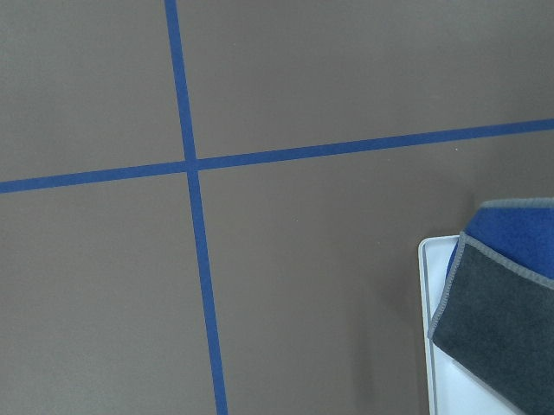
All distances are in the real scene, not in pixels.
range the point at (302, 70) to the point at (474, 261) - 0.217m
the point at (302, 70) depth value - 0.366m
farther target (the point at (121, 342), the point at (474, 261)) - the point at (121, 342)
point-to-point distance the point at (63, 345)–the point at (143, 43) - 0.283m
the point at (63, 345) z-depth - 0.366m
